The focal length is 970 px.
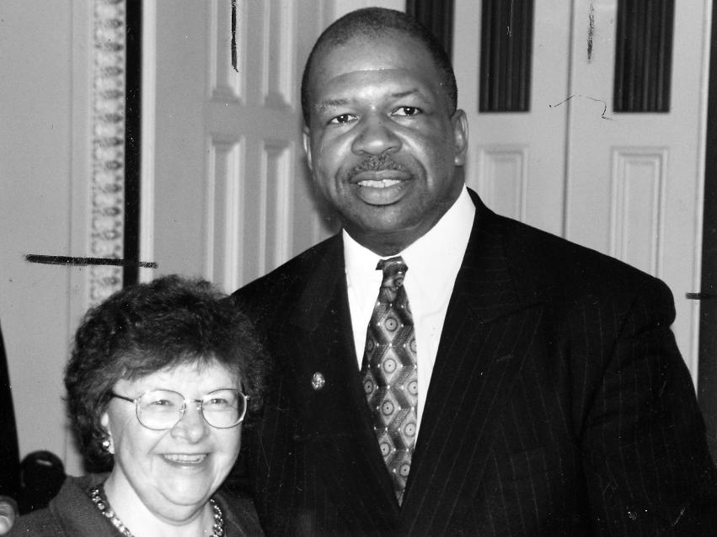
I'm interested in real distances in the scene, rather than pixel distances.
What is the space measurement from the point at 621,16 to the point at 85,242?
1.96 metres

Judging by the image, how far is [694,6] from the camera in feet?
10.6

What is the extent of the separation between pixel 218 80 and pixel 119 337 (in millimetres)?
1735

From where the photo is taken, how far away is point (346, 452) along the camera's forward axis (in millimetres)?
1674

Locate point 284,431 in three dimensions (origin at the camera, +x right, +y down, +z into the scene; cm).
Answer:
(-13, 29, 175)

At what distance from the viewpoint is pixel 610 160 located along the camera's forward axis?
3.38 m

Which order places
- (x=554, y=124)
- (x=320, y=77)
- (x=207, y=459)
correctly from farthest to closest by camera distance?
(x=554, y=124) → (x=320, y=77) → (x=207, y=459)

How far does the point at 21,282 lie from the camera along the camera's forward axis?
114 inches

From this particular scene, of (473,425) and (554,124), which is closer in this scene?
(473,425)

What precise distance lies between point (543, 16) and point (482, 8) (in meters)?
0.24

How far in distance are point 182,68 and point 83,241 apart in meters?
0.60

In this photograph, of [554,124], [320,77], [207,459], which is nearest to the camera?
[207,459]

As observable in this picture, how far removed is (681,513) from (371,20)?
1.02 metres

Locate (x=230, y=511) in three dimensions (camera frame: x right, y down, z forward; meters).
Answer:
(-0.22, 0.42, 1.68)

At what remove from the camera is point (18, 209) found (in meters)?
2.89

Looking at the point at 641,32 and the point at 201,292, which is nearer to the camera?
the point at 201,292

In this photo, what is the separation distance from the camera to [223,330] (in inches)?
63.0

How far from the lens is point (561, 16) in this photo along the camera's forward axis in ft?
11.3

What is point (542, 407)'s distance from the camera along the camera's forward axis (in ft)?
5.29

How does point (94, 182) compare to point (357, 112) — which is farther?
point (94, 182)

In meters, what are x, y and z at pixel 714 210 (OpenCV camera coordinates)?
(1.16, -0.19, 3.17)

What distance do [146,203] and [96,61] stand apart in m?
0.44

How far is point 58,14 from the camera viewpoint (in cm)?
285
